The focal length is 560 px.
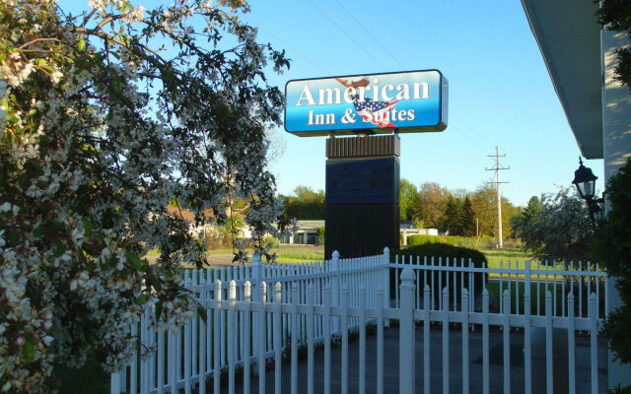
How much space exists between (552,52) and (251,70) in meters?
5.87

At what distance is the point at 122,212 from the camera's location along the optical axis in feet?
13.6

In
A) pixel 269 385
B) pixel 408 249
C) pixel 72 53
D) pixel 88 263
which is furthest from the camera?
pixel 408 249

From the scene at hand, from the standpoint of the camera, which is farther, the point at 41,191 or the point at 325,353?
the point at 325,353

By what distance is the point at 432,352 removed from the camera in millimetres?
8477

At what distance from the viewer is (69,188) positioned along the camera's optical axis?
3.20 m

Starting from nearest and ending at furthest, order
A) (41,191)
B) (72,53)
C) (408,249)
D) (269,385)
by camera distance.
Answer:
(41,191) → (72,53) → (269,385) → (408,249)

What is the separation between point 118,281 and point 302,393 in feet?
15.1

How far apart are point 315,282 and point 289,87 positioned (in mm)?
7785

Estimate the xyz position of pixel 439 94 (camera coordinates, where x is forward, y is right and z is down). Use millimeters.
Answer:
(13719, 3014, -2510)

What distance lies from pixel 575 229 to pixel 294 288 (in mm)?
11369

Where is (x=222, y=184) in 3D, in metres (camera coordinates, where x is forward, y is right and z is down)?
(4.80, -0.79, -0.10)

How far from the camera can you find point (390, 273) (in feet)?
40.4

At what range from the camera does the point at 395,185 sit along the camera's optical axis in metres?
14.2

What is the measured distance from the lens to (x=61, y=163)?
11.1 feet

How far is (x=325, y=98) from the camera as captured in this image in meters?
14.7

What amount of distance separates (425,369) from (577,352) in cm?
597

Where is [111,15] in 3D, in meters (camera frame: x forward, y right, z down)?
(4.46, -1.61, -1.44)

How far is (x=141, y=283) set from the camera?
7.74ft

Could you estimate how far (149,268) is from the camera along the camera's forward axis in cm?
242

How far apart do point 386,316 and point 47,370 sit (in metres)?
2.34

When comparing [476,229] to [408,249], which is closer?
[408,249]

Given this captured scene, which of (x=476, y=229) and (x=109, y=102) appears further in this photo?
(x=476, y=229)
